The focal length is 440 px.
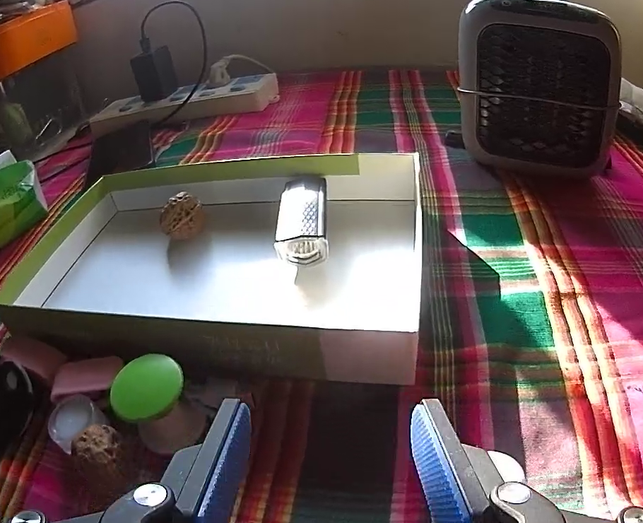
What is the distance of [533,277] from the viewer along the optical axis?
198 mm

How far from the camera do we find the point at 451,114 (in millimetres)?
375

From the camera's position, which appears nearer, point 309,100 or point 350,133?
point 350,133

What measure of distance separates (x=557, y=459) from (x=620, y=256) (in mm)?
135

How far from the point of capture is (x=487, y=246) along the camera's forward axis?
0.729 feet

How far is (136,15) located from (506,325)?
0.611 meters

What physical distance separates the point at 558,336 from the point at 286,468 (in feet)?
0.418

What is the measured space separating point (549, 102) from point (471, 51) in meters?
0.057

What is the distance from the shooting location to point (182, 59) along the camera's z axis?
549mm

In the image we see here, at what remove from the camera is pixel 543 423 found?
5.52 inches

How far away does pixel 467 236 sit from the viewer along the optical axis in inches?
9.11

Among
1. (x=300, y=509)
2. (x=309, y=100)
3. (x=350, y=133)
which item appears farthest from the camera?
(x=309, y=100)

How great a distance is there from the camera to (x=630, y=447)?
12.3cm

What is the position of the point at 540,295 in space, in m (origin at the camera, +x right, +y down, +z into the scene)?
(0.104, 0.014, 0.188)

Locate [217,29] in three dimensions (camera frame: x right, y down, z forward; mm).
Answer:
(-140, -317, 520)

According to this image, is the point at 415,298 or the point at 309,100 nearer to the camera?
the point at 415,298

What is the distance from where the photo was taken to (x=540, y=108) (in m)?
0.239

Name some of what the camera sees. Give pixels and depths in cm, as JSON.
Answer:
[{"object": "brown walnut", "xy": [182, 212], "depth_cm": 24.8}, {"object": "green-capped jar", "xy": [146, 388], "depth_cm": 14.5}, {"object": "black disc", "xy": [4, 403], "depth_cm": 15.8}, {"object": "small grey heater", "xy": [538, 84], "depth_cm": 23.0}]
